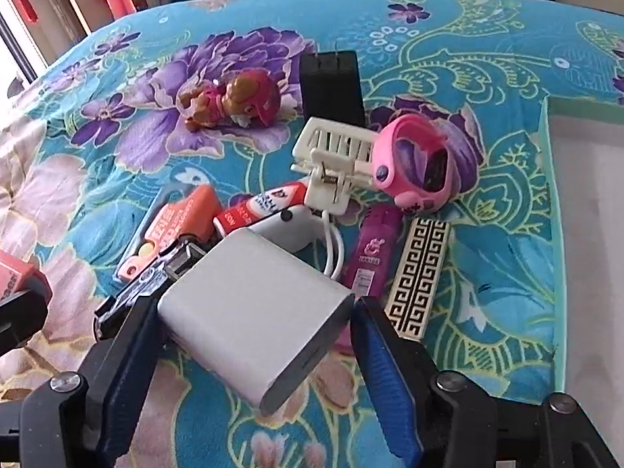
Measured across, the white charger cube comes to 4.5 centimeters.
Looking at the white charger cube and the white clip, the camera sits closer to the white charger cube.
